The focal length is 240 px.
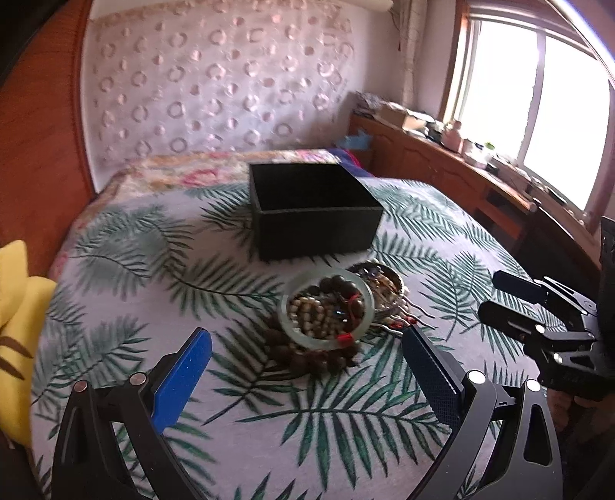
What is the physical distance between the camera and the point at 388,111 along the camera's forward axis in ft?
5.043

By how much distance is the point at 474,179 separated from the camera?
103.2 cm

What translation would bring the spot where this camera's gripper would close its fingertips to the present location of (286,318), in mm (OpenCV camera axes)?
(-14, 4, 30)

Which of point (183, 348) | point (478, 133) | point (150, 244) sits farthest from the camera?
point (478, 133)

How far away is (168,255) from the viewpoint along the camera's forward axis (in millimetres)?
222

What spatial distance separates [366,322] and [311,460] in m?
0.102

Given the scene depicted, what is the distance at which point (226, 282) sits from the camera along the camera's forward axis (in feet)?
0.677

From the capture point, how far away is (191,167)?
3.552ft

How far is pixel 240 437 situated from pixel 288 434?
31 millimetres

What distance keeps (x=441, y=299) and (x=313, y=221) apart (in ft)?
0.517

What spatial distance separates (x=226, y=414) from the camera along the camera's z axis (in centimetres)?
12.4

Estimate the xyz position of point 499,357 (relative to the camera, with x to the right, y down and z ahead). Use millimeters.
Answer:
(197, 98, 167)

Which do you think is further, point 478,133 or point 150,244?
point 478,133

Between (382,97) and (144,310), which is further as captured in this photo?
(382,97)

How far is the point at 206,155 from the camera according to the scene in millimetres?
1181

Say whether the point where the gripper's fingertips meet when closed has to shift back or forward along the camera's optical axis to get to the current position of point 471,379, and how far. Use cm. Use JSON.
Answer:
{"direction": "back", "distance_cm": 7.1}

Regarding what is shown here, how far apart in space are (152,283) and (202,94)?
6.372 feet

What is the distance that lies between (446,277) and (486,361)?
114mm

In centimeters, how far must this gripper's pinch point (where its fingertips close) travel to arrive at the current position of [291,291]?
5.1

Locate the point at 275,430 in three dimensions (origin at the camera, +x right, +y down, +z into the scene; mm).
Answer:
(-20, 107, 121)

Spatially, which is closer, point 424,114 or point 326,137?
point 424,114

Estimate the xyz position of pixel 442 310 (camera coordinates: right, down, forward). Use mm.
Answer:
(139, 49, 210)

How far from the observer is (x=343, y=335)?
5.90 inches

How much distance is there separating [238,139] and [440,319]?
2.084 meters

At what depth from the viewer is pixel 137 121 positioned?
130.2cm

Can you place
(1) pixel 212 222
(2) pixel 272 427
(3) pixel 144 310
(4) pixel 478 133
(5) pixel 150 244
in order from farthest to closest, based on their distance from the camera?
1. (4) pixel 478 133
2. (1) pixel 212 222
3. (5) pixel 150 244
4. (3) pixel 144 310
5. (2) pixel 272 427

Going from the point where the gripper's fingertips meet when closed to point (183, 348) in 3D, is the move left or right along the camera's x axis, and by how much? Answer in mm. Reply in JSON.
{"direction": "left", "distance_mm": 53}
